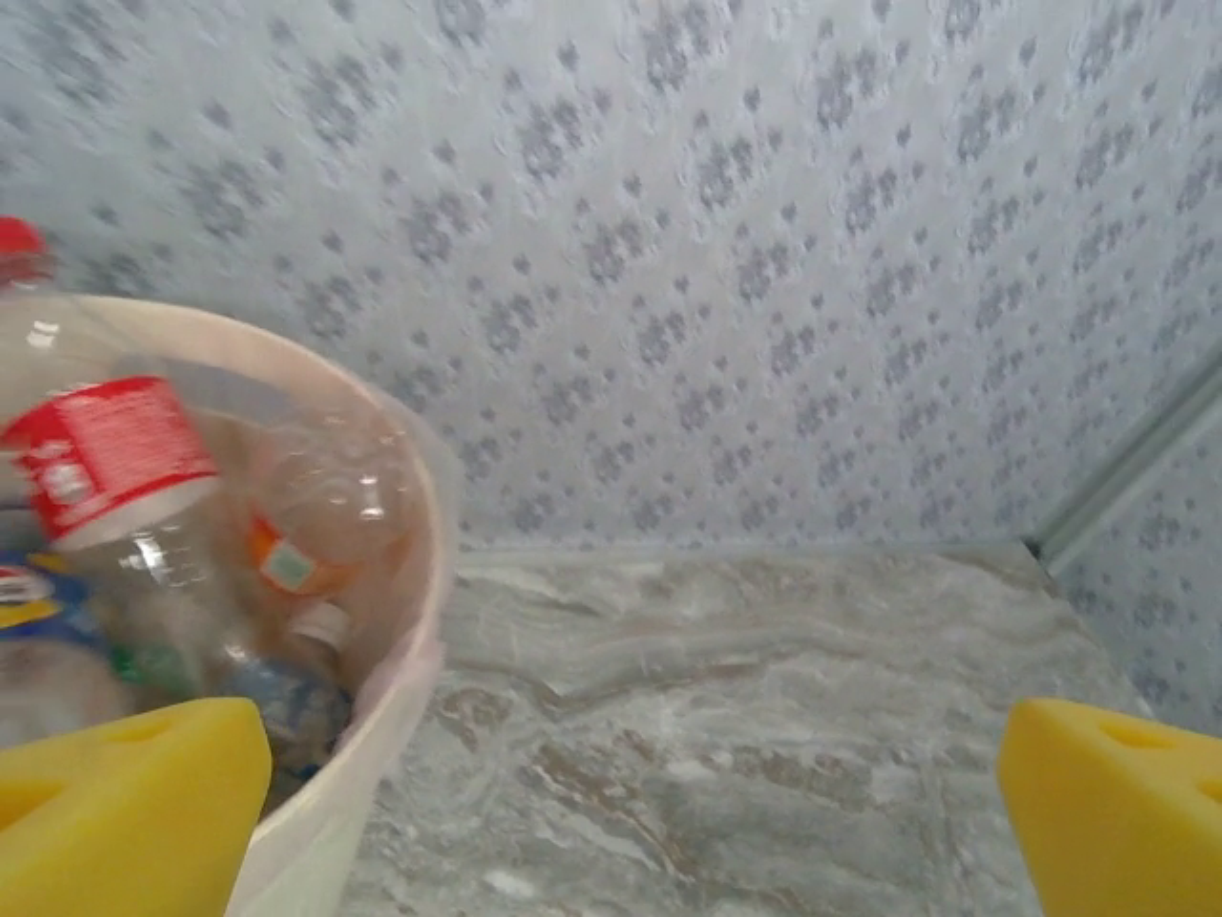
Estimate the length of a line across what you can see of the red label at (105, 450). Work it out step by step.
Physical span: about 4.5 cm
Edge pixels: (80, 388), (127, 504)
Span in pixels = sqrt((127 - 80)^2 + (504 - 388)^2) = 125 px
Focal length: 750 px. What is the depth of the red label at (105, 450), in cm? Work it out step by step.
Distance = focal length * physical span / span in pixels = 750 * 4.5 / 125 = 27.0 cm
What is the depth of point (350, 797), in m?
0.224
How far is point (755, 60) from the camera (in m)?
0.433
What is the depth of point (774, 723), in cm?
61.6
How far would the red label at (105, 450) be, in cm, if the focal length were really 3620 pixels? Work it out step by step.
Distance = focal length * physical span / span in pixels = 3620 * 4.5 / 125 = 130.3 cm
